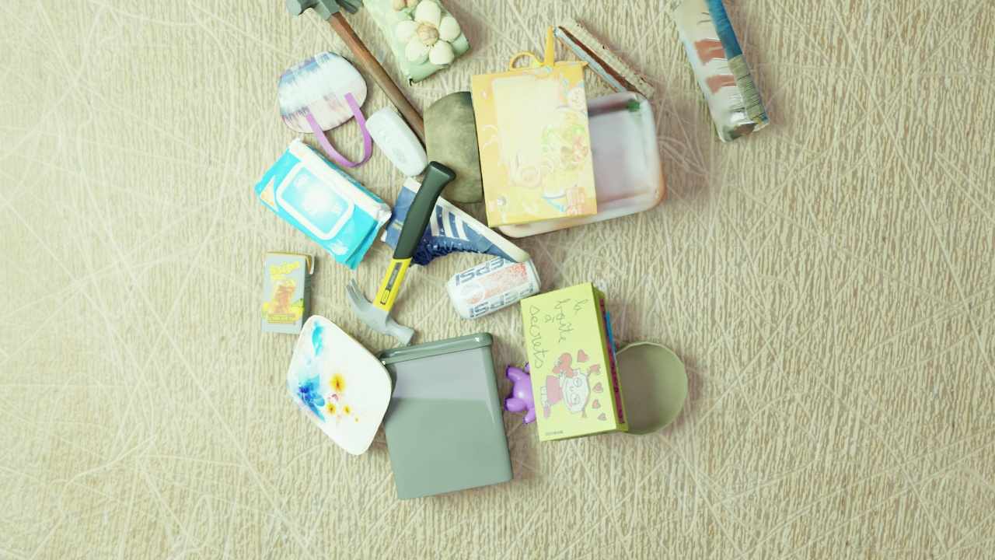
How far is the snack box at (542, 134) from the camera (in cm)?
94.5
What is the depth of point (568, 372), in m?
1.031
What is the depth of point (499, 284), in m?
1.074
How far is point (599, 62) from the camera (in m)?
1.082
